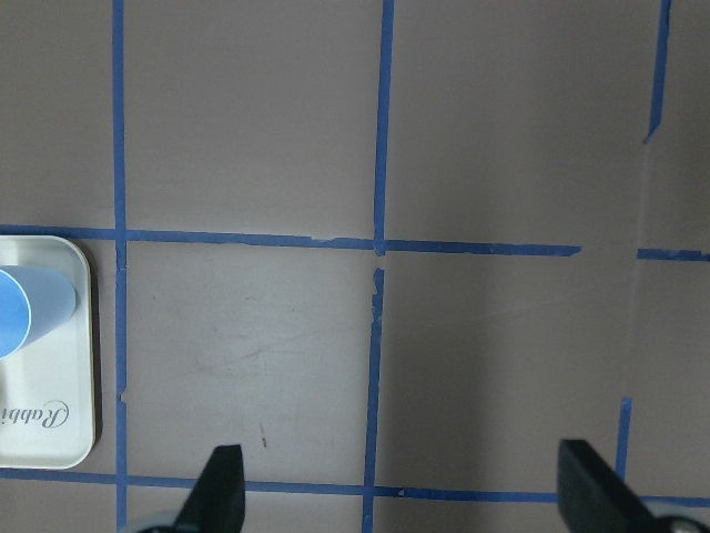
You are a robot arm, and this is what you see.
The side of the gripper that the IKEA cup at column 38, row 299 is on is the left.
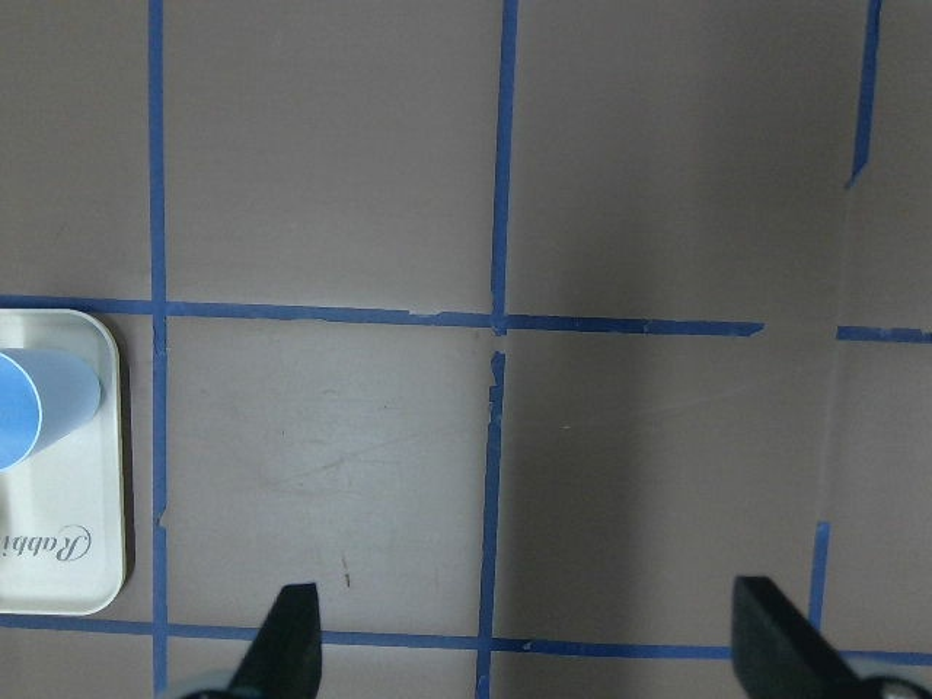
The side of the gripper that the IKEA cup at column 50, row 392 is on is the left.
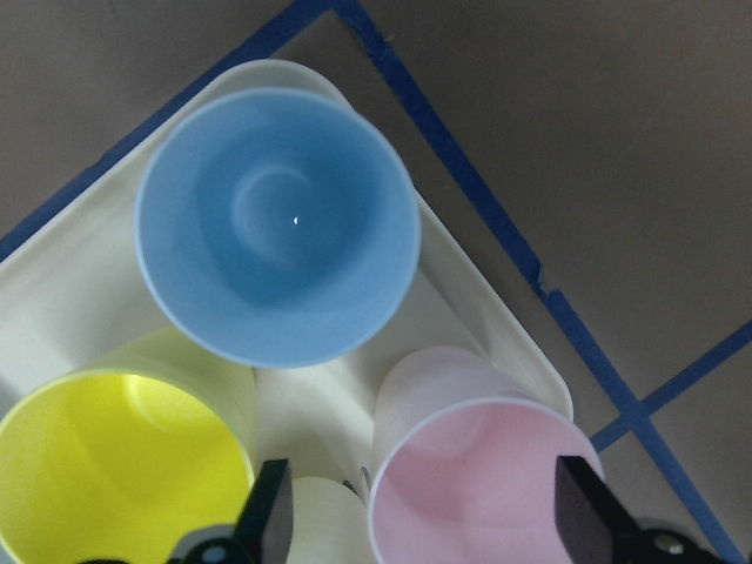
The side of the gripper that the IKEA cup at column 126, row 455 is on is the left.
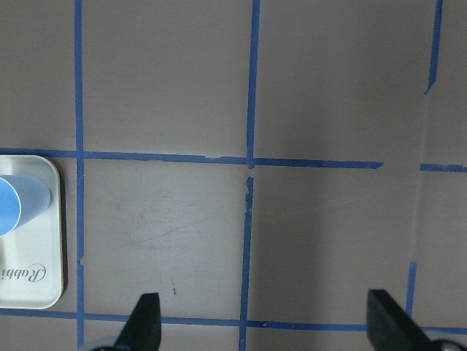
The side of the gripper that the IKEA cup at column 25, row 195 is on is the left.
